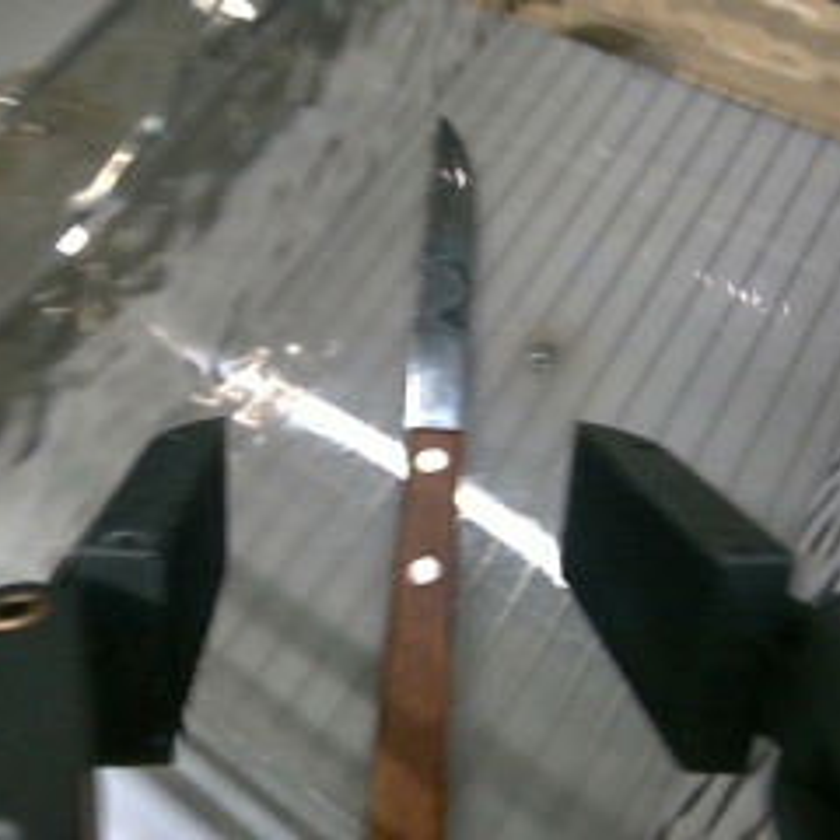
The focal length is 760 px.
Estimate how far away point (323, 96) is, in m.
0.251
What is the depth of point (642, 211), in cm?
22.5
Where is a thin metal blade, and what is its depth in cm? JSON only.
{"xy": [439, 355], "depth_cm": 21.0}
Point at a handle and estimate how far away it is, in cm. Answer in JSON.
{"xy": [411, 743], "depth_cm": 17.0}
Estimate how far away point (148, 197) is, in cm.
21.1
